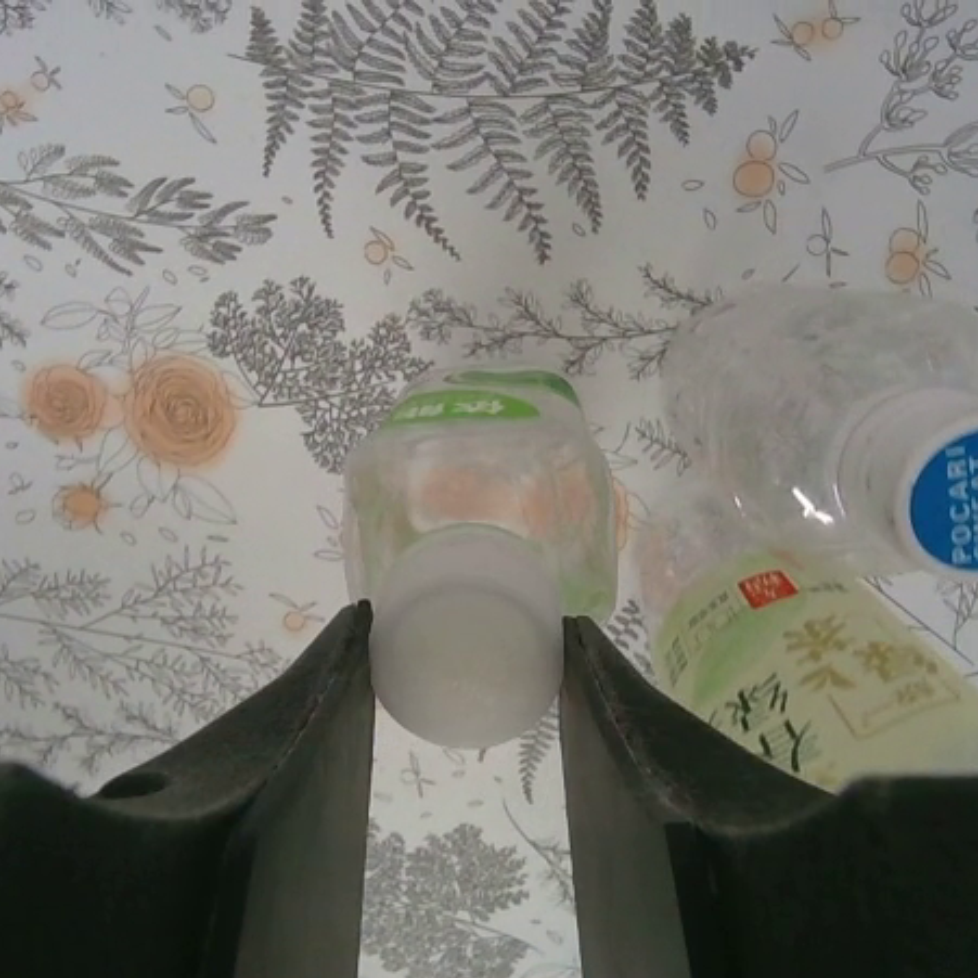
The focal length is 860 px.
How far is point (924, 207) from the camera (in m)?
0.275
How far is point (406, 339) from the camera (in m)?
0.295
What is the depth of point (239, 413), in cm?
30.5
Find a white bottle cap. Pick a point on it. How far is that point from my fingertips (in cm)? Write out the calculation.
Where the fingertips would meet: pixel (471, 627), depth ≈ 14.9 cm
White bottle cap: pixel (469, 619), depth ≈ 13.8 cm
Forward = object depth − fingertip depth = 13.8 − 14.9 = -1.1 cm
Right of the fingertips ≈ 0.0 cm
Down from the fingertips ≈ -0.3 cm
Distance = √(forward² + right² + down²) = √((-1.1)² + 0.0² + (-0.3)²) = 1.1 cm
